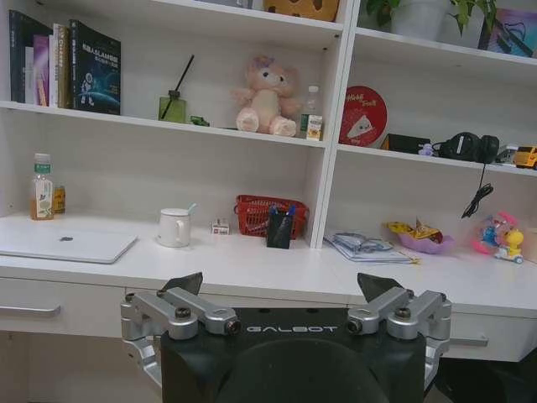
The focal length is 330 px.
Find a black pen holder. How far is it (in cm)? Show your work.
Pixel: (278, 229)
Opposite edges: (268, 226), (291, 229)
Size in the image = sqrt((291 - 268)^2 + (229 - 226)^2) = 23 px
True size: about 7.3 cm
Distance from the camera = focal length * true size / size in the image = 330 * 7.3 / 23 = 104.7 cm
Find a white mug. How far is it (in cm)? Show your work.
Pixel: (174, 227)
Opposite edges: (171, 246), (177, 208)
Size in the image = sqrt((177 - 171)^2 + (246 - 208)^2) = 38 px
True size: about 10.8 cm
Distance from the camera = focal length * true size / size in the image = 330 * 10.8 / 38 = 93.8 cm
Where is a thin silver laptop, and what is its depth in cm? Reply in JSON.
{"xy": [68, 245], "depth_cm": 79.3}
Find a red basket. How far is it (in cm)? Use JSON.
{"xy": [252, 217], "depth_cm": 111.1}
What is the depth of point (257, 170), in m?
1.26
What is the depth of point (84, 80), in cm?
99.8
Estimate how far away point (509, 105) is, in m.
1.29
